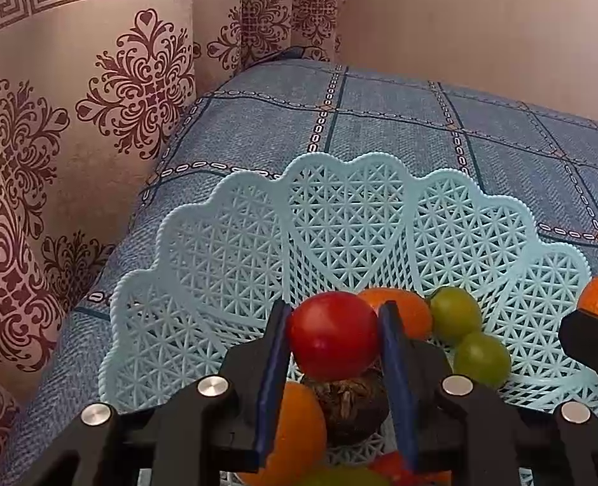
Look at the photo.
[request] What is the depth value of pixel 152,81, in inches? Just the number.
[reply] 11.8
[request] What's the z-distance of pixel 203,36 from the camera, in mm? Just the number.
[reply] 388
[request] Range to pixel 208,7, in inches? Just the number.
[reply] 14.3
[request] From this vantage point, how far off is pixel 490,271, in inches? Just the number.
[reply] 7.7
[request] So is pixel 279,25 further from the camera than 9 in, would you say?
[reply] Yes
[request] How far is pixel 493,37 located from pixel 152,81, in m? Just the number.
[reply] 0.988
